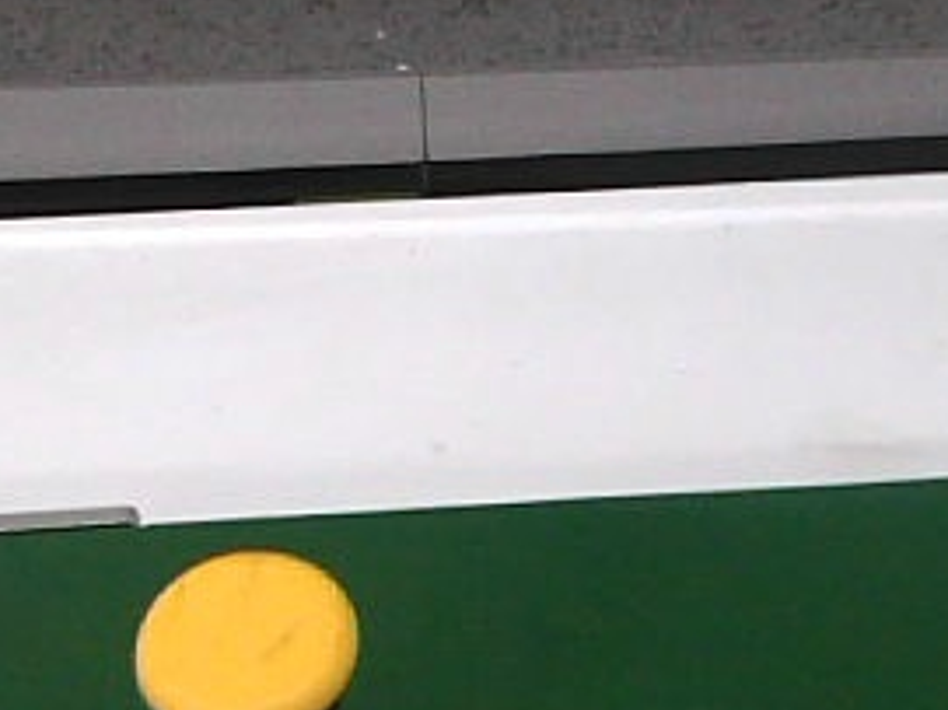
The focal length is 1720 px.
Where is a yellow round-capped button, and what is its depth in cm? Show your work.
Pixel: (246, 652)
Edges: (138, 647), (358, 647)
Size in pixels = 358 - 138 = 220 px
Actual size ≈ 3.8 cm
Depth = focal length * actual size / size in pixels = 1720 * 3.8 / 220 = 29.7 cm
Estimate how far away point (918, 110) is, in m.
0.591
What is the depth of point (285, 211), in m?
0.592
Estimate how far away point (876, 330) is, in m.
0.551
